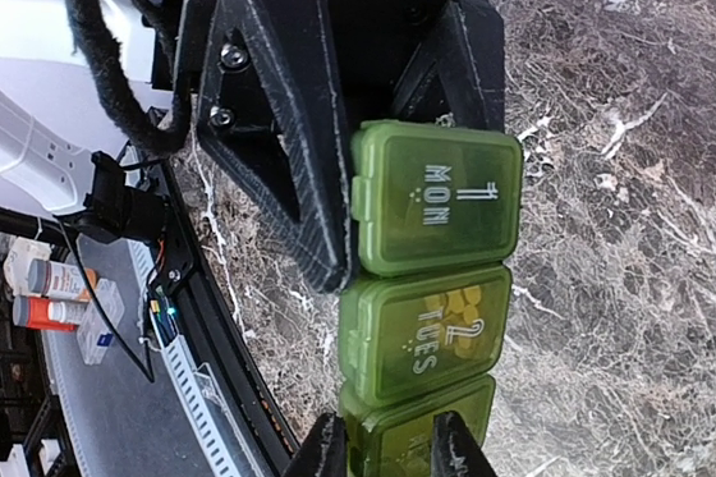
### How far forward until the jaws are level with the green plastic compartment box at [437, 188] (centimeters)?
~1.5 centimeters

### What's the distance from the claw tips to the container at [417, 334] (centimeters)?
~2.8 centimeters

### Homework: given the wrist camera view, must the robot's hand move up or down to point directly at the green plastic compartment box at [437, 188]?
up

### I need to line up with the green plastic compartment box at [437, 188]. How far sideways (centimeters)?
0.9 centimeters to the right

